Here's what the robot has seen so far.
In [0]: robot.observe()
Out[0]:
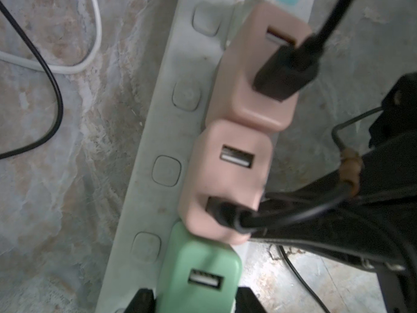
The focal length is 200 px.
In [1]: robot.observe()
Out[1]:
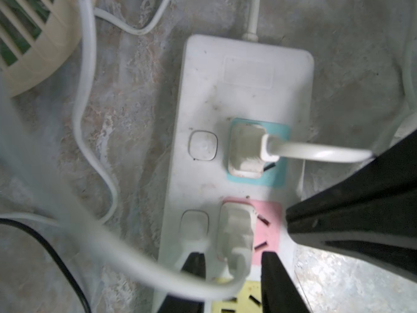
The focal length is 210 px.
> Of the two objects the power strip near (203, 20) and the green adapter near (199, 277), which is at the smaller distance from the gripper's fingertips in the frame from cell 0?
The green adapter.
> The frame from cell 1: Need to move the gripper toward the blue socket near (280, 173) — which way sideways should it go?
Right.
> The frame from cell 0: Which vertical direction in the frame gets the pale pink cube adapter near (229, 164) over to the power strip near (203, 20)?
Up.
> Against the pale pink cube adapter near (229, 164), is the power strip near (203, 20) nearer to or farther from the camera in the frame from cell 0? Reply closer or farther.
Farther.
